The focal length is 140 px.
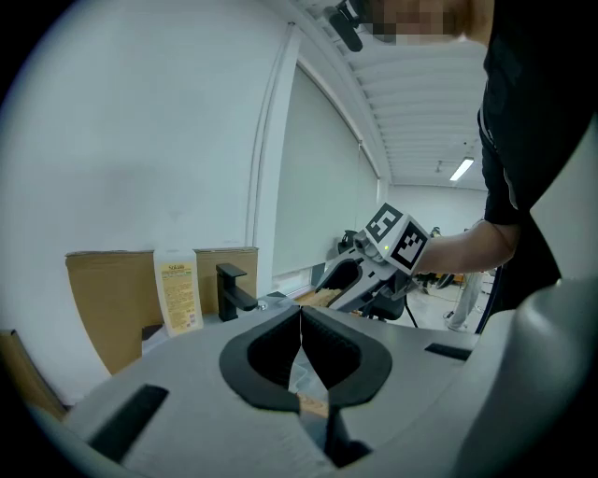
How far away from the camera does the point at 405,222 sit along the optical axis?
5.80 inches

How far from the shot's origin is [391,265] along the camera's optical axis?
172 mm

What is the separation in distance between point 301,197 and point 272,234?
564 millimetres

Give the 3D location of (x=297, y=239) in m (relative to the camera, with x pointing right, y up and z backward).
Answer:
(-0.010, -0.027, -1.080)

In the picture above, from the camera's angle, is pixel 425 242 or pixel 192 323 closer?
pixel 425 242

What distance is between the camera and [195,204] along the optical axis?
0.378 m

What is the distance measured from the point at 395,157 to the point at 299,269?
350.9cm

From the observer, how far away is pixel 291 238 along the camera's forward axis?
3.384 ft

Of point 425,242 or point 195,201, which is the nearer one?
point 425,242

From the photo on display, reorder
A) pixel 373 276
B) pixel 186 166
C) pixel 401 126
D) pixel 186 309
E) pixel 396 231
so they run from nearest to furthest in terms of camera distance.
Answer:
pixel 396 231
pixel 373 276
pixel 186 309
pixel 186 166
pixel 401 126

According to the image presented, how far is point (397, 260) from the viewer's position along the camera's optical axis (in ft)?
0.516

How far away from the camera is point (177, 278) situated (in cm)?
24.5

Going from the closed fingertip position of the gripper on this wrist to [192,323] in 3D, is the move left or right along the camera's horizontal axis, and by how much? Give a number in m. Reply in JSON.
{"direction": "left", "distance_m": 0.275}

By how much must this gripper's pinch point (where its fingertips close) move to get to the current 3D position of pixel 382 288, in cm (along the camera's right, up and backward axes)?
(12.7, -3.1, -9.1)

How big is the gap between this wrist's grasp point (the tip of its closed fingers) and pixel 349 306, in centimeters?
11.7

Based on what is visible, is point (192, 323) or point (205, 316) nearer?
point (192, 323)

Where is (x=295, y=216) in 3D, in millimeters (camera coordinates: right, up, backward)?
(-23, 148, -1036)

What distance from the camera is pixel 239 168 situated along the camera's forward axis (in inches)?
18.84

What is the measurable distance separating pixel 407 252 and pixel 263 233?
50.3cm

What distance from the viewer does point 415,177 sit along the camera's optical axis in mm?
3176

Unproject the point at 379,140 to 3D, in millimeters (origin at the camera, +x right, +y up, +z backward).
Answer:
(1611, 1906, -2262)

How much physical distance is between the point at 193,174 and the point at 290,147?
756 millimetres

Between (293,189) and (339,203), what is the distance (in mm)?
796

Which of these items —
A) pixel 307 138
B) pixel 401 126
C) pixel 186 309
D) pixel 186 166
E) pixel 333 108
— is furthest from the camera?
pixel 401 126

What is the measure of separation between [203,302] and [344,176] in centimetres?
183.1

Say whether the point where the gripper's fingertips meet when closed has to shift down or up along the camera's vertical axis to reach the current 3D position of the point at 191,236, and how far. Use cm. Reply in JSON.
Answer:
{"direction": "up", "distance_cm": 5.1}

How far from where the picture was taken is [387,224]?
0.567 feet
